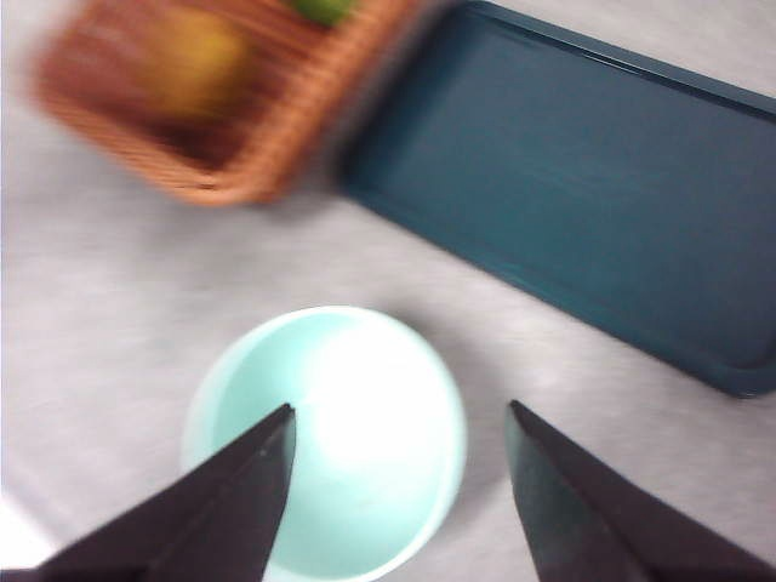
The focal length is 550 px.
### How far to the left or right of where the gripper is pointing is the brownish-orange fruit (cm)? Round it. Answer in a sentence.
The off-center distance of the brownish-orange fruit from the gripper centerline is 12 cm left.

### Which direction, left or right, aligns the end effector with the mint-green bowl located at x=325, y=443? Answer in a sentence.
For alignment with the mint-green bowl, the direction of travel is left.

### From the tips of the fingers, how far forward along the approach axis is the mint-green bowl (cm)? Round it. Answer in a sentence.
In the pointing direction, the distance still to close between the jaws and the mint-green bowl is 14 cm.

### In the picture from the camera on the wrist, what's the up/down difference between the mint-green bowl and the gripper's direction line (cm)? Round it. Answer in a sentence.
Measured in the wrist cam image, the mint-green bowl's vertical distance from the end effector's aim line is 11 cm down.

### Compute the distance between the fingertips and the dark tray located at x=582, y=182. I need it in cm. Round it. Answer in a sentence.
The dark tray is located 23 cm from the end effector's fingertips.

### How far must I push the gripper forward so the fingertips line up with the brownish-orange fruit (cm)? Round it. Answer in a sentence.
Along the gripper's pointing direction, the brownish-orange fruit lies ahead of the fingertips by 25 cm.

